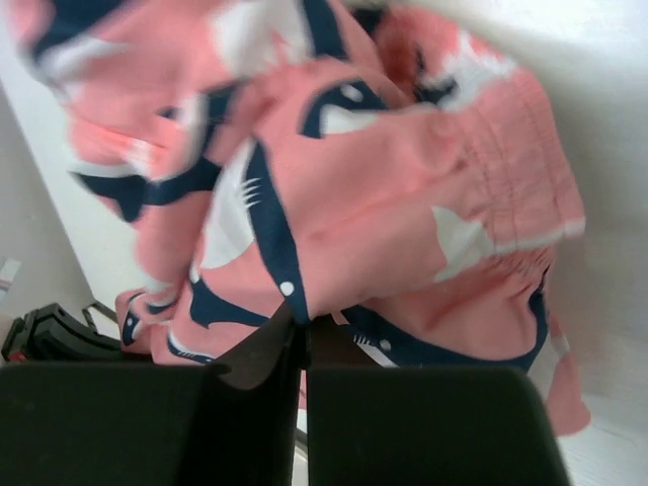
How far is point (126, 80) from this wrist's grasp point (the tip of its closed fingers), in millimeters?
108

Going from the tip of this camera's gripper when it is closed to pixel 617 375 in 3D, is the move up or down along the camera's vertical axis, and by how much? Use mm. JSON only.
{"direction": "down", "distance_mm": 41}

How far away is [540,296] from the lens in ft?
0.439

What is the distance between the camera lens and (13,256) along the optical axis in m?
0.668

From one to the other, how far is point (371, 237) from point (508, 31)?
4.31 inches

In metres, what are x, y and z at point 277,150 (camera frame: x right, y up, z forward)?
(-0.014, 0.030, 0.119)

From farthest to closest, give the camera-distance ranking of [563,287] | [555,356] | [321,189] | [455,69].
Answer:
[563,287] > [555,356] > [455,69] > [321,189]

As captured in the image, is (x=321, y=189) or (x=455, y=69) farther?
(x=455, y=69)

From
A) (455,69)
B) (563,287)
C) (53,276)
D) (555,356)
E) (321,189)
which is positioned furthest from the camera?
(53,276)

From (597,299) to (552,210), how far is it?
0.081 metres

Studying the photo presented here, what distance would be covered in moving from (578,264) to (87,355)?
316 millimetres

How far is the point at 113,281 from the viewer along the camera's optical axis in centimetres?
60.6

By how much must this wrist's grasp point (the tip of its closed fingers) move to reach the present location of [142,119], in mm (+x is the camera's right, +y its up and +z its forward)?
(-64, 67, 3)

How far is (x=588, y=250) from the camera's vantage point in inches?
6.55

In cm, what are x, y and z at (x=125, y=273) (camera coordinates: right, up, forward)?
(-28.0, -3.5, 55.5)

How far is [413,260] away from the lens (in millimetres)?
111

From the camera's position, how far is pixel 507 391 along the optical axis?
33 mm

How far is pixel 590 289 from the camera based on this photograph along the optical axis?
6.77 inches

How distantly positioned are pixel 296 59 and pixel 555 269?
0.143 meters

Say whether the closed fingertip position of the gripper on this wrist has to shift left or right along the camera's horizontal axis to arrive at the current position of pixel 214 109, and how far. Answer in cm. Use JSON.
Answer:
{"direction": "left", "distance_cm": 3.2}

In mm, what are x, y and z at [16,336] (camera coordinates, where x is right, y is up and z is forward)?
(-211, -60, 269)

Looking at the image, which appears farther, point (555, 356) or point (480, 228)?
point (555, 356)

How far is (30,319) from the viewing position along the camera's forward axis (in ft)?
0.928

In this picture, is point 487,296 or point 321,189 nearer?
point 321,189

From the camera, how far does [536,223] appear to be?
0.391ft

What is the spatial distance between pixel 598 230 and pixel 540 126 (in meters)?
0.073

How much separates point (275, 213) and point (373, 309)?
0.046m
